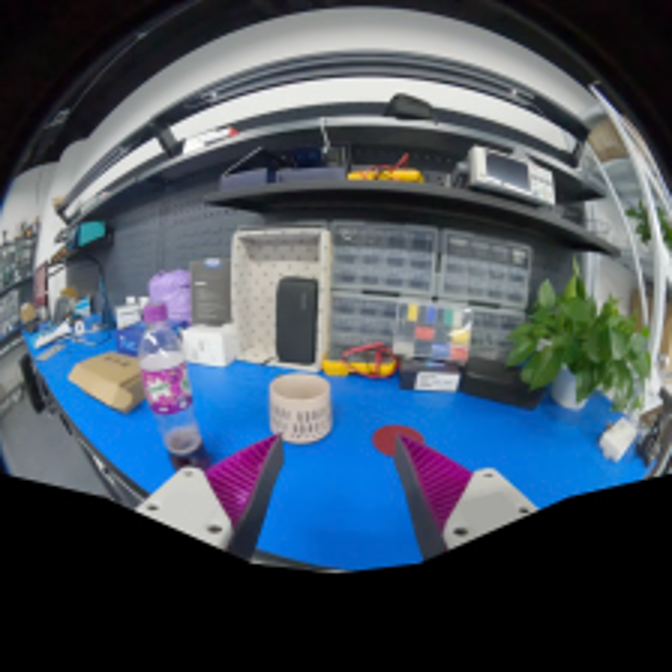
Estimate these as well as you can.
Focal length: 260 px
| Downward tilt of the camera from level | 17° |
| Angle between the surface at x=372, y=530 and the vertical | 90° |
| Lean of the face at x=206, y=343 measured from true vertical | 2° |
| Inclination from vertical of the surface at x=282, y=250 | 0° |
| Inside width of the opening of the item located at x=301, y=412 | 8.7 centimetres |
